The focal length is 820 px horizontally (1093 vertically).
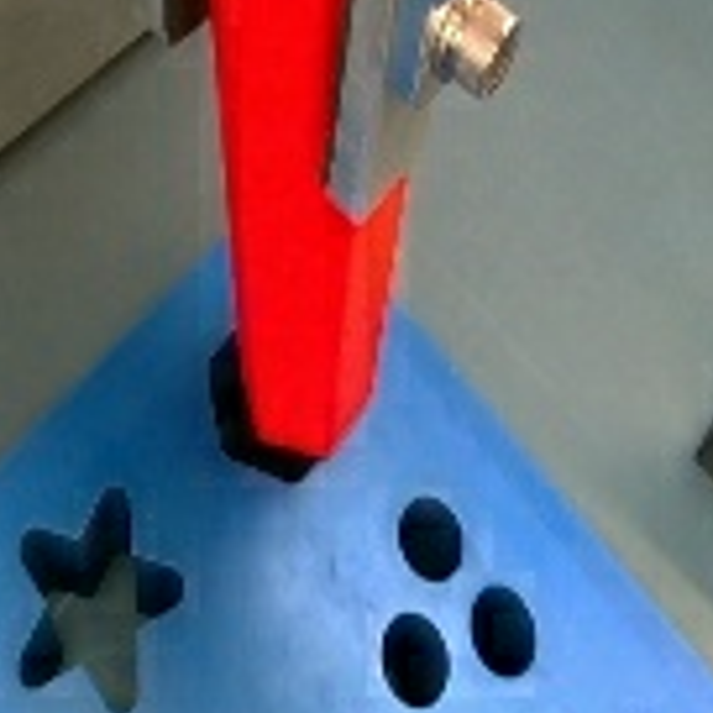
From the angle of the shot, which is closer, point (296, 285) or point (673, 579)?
point (296, 285)

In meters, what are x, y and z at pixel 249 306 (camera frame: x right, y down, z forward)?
(-0.023, -0.008, 0.174)

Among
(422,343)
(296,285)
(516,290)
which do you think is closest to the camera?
(296,285)

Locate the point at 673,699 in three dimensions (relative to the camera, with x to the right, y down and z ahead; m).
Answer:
(0.085, 0.069, 0.248)

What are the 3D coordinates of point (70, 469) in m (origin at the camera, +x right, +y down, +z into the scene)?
(-0.083, 0.025, 0.232)

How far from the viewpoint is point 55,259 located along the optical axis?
307 millimetres

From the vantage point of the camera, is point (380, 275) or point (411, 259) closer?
point (380, 275)

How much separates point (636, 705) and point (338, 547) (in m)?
0.086

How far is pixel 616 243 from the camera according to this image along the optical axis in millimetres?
364

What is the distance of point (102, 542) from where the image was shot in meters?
0.251

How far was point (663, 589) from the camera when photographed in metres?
0.314

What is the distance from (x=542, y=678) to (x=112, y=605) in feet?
0.433

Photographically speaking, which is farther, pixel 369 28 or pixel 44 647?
pixel 44 647

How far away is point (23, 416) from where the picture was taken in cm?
28.4

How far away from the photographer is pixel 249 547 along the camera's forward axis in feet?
0.774

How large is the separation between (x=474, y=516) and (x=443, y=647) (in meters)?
0.031

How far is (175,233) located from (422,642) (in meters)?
0.152

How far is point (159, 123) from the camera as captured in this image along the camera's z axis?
0.338m

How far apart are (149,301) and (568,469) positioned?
163 millimetres

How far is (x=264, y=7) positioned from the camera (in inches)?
4.73

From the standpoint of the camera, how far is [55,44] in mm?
313

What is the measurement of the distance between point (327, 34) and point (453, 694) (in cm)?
15.7

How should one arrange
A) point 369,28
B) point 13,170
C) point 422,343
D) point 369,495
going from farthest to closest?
1. point 13,170
2. point 422,343
3. point 369,495
4. point 369,28
